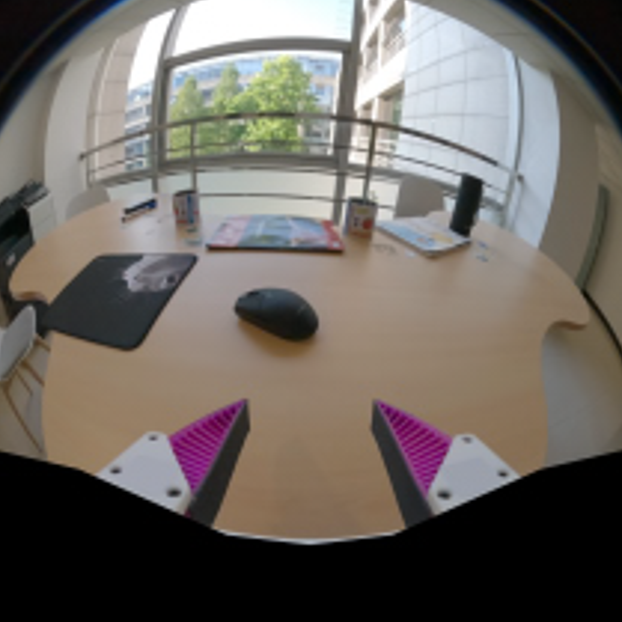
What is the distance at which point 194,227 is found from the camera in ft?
1.896

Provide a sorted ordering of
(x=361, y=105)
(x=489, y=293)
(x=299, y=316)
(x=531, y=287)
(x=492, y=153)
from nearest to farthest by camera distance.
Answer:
(x=299, y=316)
(x=489, y=293)
(x=531, y=287)
(x=361, y=105)
(x=492, y=153)

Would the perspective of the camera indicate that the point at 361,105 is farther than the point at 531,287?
Yes

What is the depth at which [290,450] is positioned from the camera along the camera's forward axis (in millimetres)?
205

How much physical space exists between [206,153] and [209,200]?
40.0 centimetres

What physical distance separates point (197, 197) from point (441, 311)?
60.5cm

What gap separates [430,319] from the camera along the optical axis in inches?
14.43

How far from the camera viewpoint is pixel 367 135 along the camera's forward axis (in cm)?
149.9

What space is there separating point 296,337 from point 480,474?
25.7 centimetres

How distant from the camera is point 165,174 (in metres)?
1.694

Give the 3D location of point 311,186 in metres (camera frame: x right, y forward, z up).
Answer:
(0.001, 1.789, 0.931)

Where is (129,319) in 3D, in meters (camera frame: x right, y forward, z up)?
(-0.258, 0.304, -0.013)

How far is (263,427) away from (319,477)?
0.070 m

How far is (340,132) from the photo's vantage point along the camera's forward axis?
4.987ft

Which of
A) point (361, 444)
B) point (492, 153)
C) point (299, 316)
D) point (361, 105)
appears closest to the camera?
point (361, 444)

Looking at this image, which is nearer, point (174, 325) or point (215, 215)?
point (174, 325)

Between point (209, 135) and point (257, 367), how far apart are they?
1.961 metres

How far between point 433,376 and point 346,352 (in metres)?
0.110

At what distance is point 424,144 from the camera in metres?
1.531

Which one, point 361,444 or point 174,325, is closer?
point 361,444

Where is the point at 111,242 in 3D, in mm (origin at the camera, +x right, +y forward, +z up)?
(-521, 511, 178)

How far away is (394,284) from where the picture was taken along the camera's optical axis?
0.434 metres

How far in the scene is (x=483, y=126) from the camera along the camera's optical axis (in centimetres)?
171.6
